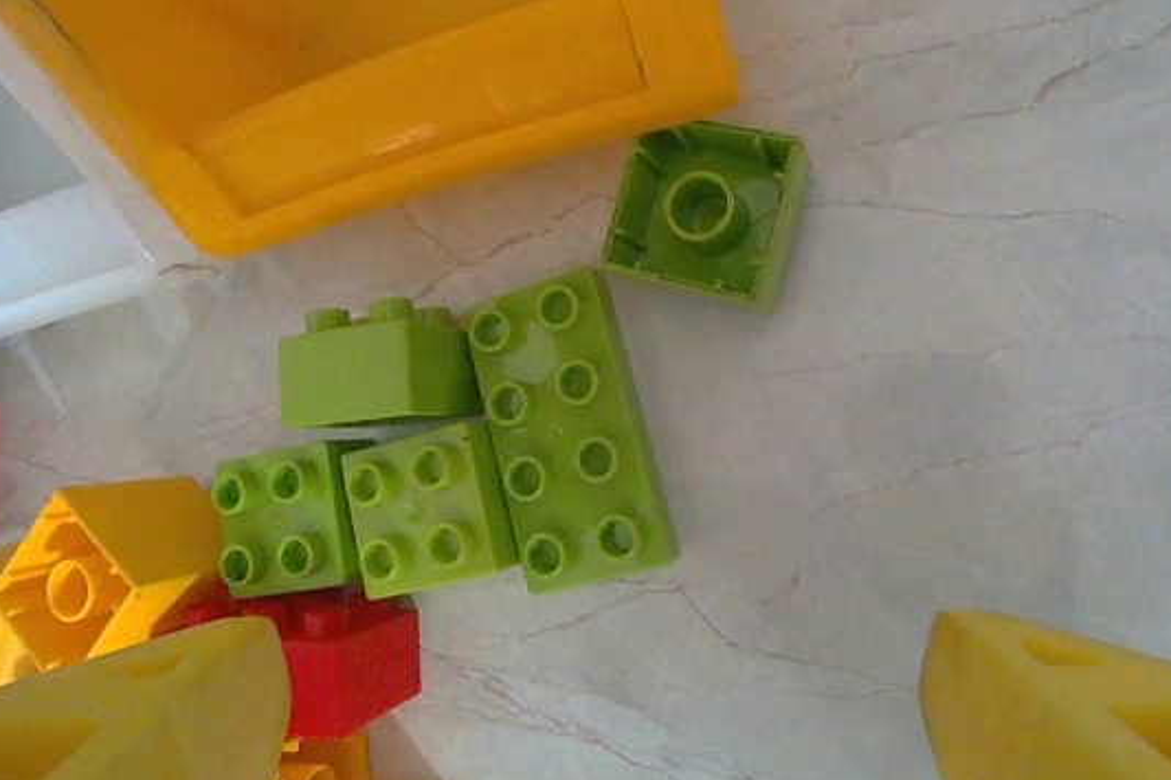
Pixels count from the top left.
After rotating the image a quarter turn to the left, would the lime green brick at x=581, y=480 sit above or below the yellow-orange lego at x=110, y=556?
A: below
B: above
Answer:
B: above
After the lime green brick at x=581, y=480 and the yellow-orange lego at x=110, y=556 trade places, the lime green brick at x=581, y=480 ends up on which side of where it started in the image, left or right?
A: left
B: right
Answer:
A: left
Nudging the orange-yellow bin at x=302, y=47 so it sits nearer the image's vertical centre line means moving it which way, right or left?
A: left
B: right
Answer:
B: right
